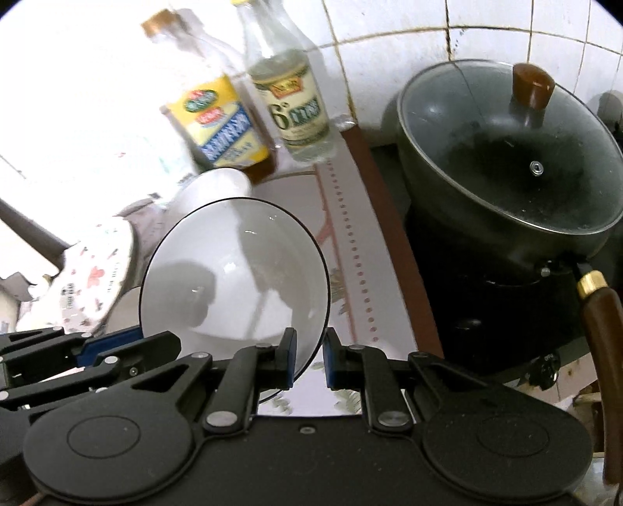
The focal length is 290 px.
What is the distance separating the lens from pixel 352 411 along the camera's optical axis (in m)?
0.213

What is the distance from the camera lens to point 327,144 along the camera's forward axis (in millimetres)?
334

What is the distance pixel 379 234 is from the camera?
0.907 ft

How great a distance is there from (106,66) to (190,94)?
14.1 cm

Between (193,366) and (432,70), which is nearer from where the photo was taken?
(193,366)

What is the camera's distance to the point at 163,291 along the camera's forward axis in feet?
0.509

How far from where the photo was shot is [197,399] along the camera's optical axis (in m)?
0.069

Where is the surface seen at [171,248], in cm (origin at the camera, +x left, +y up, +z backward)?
(7.9, 1.2, -15.6)

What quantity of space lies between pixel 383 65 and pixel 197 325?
0.362m

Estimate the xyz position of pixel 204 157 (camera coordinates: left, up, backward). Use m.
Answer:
(0.142, 0.154, -0.361)

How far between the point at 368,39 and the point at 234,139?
0.207m

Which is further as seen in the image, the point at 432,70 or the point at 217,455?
the point at 432,70

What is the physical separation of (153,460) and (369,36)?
39.7 centimetres

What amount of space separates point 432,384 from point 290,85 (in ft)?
0.967

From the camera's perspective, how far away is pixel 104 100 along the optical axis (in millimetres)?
261

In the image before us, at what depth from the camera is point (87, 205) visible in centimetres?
40.3

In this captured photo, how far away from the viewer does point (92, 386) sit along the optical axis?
3.32 inches

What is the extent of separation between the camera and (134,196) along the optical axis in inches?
16.45

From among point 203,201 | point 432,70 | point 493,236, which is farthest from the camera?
point 203,201

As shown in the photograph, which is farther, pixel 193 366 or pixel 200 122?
pixel 200 122

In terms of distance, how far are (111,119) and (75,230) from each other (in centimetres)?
28.3

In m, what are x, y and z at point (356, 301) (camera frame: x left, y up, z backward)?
(-0.043, -0.028, -0.255)

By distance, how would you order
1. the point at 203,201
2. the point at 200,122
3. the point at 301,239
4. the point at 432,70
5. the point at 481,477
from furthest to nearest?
the point at 203,201
the point at 200,122
the point at 432,70
the point at 301,239
the point at 481,477
